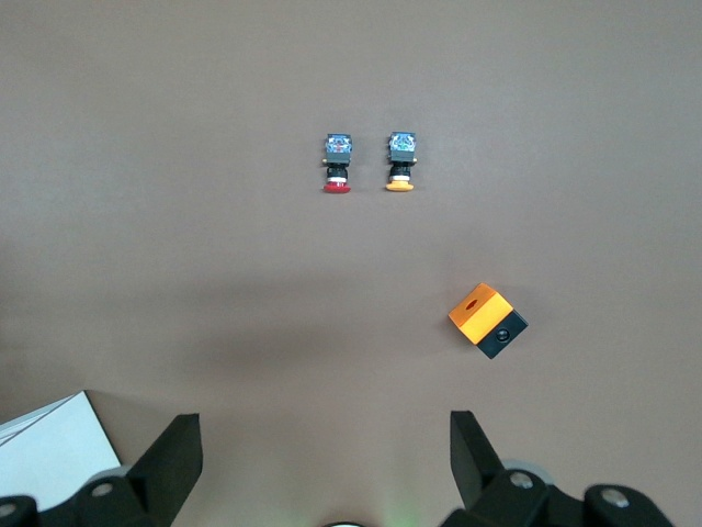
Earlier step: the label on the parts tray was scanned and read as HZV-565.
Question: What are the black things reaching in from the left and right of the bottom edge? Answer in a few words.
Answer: The gripper's fingers

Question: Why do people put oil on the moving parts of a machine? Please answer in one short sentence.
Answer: Oil reduces friction and wear between the moving parts.

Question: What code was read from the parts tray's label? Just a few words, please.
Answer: HZV-565

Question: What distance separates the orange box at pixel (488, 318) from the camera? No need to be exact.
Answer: It's roughly 57 centimeters from the lens.

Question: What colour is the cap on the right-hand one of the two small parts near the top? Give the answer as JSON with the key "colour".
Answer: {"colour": "yellow"}

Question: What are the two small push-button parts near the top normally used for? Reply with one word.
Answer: Switching

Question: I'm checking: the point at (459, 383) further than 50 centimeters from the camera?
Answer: Yep.

